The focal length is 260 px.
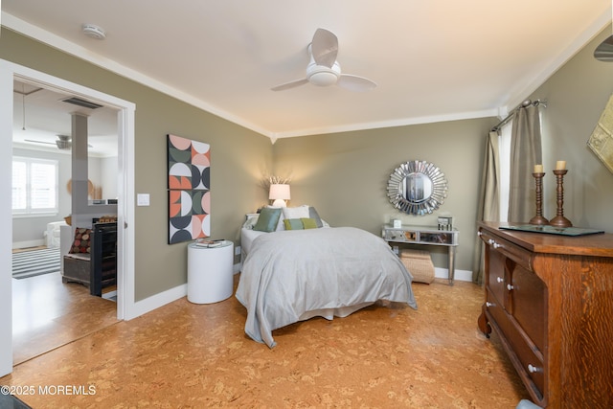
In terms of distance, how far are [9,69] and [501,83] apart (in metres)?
4.25

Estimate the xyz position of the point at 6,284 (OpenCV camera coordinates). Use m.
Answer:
(-2.04, 0.54, 1.74)

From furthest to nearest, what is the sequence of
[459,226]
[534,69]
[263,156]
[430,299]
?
[263,156] > [459,226] > [430,299] > [534,69]

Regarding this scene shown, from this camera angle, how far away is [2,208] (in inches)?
67.2

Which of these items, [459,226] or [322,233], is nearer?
[322,233]

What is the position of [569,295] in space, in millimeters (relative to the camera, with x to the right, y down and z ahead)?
(1134, 392, 1104)

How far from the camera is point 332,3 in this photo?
1.63 metres

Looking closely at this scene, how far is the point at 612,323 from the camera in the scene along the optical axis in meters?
1.06

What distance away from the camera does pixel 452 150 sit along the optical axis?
3.74 m

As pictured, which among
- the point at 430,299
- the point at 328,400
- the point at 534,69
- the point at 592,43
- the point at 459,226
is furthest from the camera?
the point at 459,226

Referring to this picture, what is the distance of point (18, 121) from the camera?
4.14m

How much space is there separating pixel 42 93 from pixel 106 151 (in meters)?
4.09

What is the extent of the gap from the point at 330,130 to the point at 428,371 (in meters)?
3.63

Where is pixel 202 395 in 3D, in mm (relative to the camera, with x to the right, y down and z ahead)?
(-630, 1155, 1553)

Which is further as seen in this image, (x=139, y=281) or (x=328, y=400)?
(x=139, y=281)

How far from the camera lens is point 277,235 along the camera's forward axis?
257 cm

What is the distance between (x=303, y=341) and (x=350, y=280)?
2.19 ft

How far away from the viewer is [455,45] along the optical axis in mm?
2084

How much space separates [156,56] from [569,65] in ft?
11.3

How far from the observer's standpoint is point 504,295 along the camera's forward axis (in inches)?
66.6

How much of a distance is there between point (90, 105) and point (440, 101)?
448cm

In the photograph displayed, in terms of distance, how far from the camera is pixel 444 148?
378cm

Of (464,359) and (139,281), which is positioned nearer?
(464,359)
